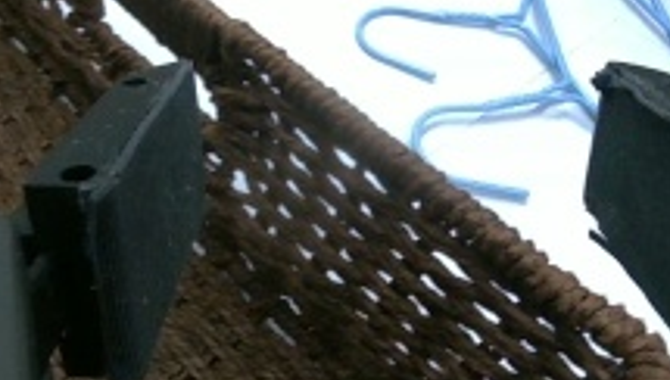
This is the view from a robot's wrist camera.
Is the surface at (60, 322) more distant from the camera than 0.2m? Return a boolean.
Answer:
false
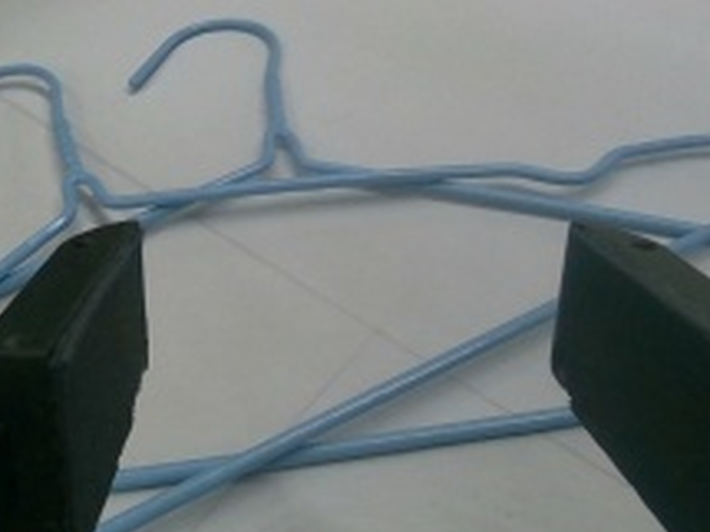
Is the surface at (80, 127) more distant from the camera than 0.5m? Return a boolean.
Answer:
false
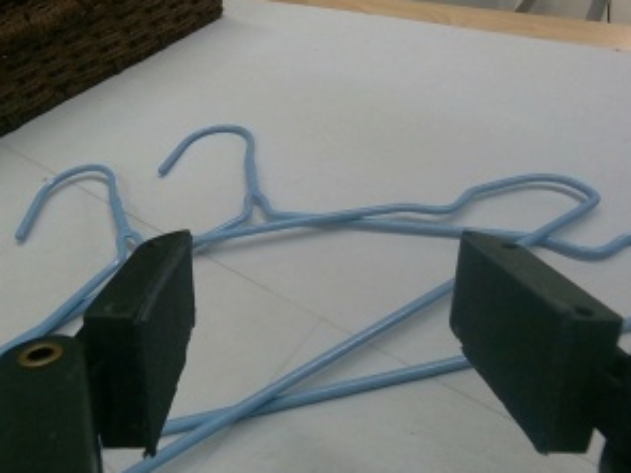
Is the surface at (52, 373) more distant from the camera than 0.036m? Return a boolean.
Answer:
true
